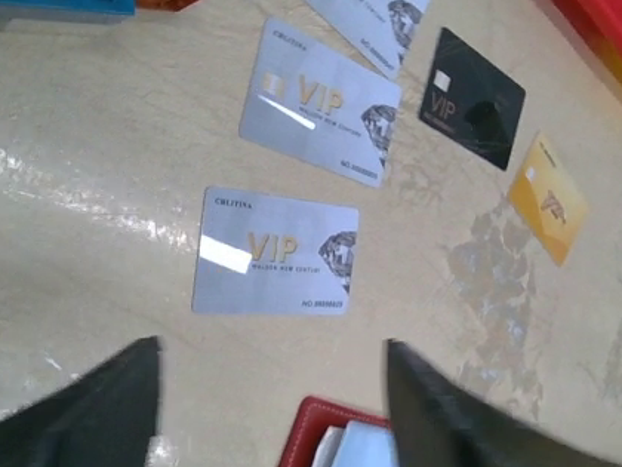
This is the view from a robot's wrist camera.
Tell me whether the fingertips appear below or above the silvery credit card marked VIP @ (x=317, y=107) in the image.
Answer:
below
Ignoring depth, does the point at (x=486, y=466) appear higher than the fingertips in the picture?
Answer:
no
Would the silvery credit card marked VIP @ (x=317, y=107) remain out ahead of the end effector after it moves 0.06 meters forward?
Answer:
yes
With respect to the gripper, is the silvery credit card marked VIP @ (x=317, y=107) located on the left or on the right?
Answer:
right
